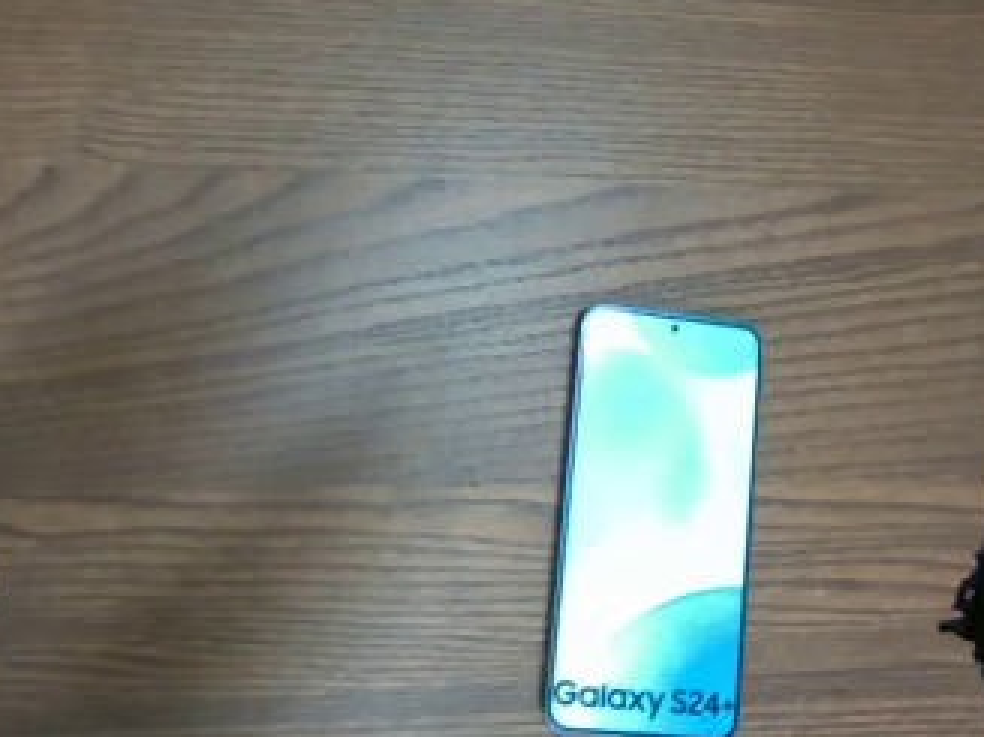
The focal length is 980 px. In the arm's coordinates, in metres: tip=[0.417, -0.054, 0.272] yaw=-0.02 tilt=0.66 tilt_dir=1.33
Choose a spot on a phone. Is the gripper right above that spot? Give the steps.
Phone: pixel (669, 371)
Spot straight below the gripper: (313, 445)
Error right in the picture ≈ 0.137 m
Error up in the picture ≈ 0.030 m
Picture right, in the arm's axes = (cos(yaw), sin(yaw)) = (cos(-0.02), sin(-0.02)) = (1.000, -0.020)
Picture up, in the arm's axes = (-sin(yaw), cos(yaw)) = (0.020, 1.000)
Move = error right * picture right + error up * picture up = 0.137 * (1.000, -0.020) + 0.030 * (0.020, 1.000) = (0.138, 0.027) m
Target = tip + move = (0.417, -0.054) + (0.138, 0.027) = (0.555, -0.027) m
Distance to move = sqrt(0.138^2 + 0.027^2) = 0.141 m
Lined up (within 0.02 m)? 0.141 >= 0.02, so no
